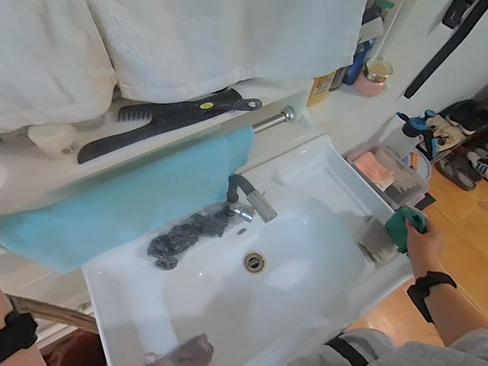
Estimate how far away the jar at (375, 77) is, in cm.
47.5
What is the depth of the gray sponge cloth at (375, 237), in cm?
67.9
